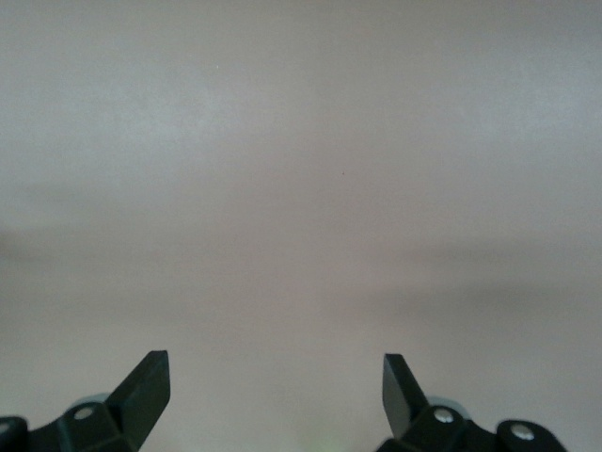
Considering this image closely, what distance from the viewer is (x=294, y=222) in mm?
577

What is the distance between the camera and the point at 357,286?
0.594 m

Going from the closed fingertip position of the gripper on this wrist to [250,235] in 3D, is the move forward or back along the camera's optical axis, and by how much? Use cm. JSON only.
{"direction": "forward", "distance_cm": 42.1}

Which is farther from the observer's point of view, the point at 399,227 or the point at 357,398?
the point at 357,398

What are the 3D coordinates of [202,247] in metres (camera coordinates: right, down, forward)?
(-0.164, 0.032, 0.592)

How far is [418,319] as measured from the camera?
1.971 feet

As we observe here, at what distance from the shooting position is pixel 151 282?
60.7cm

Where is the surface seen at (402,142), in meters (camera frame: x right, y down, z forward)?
(0.149, -0.128, 0.547)

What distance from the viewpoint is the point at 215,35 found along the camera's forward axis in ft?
1.733

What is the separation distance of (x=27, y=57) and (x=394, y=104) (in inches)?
21.87

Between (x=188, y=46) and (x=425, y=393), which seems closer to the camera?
(x=188, y=46)

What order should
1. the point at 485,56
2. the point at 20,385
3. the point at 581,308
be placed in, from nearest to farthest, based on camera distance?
1. the point at 485,56
2. the point at 581,308
3. the point at 20,385

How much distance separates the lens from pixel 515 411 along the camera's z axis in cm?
62.4

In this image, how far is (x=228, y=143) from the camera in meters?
0.558

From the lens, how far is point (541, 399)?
618 millimetres

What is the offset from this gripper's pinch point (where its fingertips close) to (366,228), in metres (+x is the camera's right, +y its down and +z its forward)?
(0.110, -0.058, 0.411)

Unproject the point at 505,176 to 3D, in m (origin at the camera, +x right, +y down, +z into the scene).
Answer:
(0.308, -0.077, 0.551)

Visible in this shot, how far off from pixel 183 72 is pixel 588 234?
668 millimetres

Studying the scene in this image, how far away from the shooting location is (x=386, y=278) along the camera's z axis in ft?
1.933

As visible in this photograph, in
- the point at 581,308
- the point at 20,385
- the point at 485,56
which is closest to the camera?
the point at 485,56

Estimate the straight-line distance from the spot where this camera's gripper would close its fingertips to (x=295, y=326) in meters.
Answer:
0.461

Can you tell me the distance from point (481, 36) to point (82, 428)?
61.6cm

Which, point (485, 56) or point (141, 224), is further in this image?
point (141, 224)

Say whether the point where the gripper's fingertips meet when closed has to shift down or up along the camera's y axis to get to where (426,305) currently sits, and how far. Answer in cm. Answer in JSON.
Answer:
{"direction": "down", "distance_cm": 6.8}

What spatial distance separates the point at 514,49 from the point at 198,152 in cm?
48.6

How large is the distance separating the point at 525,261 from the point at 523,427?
0.563m

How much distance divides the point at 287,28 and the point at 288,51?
0.101 ft
